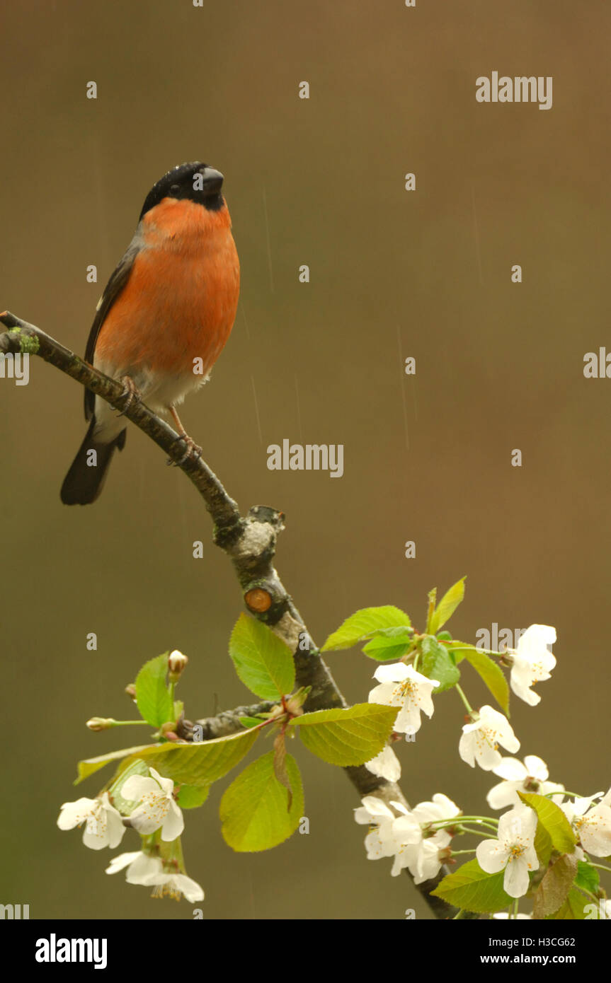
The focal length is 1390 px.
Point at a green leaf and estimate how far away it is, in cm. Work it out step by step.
Position in the image: (199, 758)
Edge pixels: (130, 763), (250, 748)
Apparent size = sqrt((250 - 130)^2 + (763 - 748)^2) = 121 px
Physical size ≈ 4.8 cm
Depth = focal length * physical size / apparent size = 1390 * 4.8 / 121 = 55.1 cm
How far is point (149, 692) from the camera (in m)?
0.591
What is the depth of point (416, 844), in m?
0.594
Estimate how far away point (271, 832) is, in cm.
56.2
